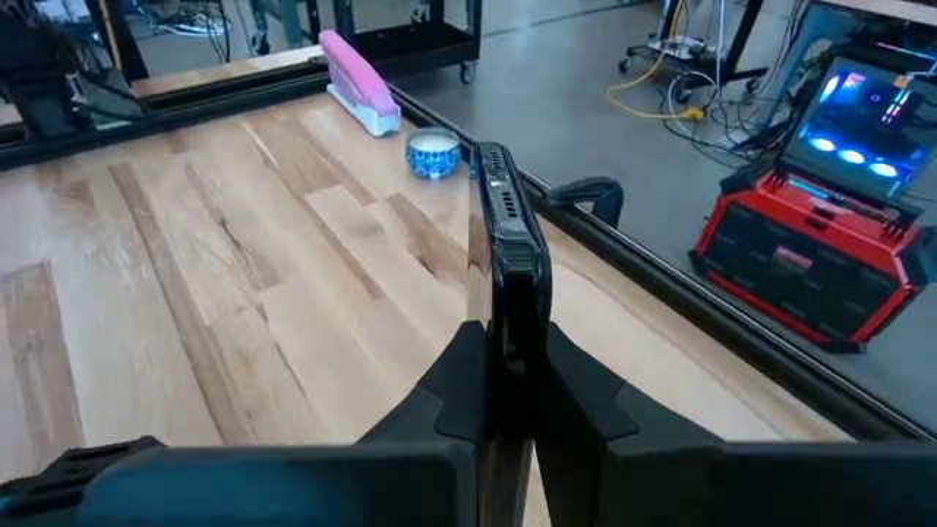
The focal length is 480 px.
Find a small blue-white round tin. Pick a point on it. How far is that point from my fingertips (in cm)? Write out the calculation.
Where the fingertips would meet: pixel (508, 345), depth ~ 10.9 cm
Small blue-white round tin: pixel (434, 144), depth ~ 53.3 cm
Ahead = object depth - fingertip depth = 53.3 - 10.9 = 42.4 cm
Right of the fingertips ~ -4.2 cm
Down from the fingertips ~ -15.1 cm
Distance = sqrt(ahead**2 + right**2 + down**2) = sqrt(42.4**2 + (-4.2)**2 + (-15.1)**2) = 45.2 cm
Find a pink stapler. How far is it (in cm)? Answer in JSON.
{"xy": [359, 90], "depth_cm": 60.3}
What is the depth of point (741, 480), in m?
0.036
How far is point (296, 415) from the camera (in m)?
0.323
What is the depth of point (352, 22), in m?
2.199
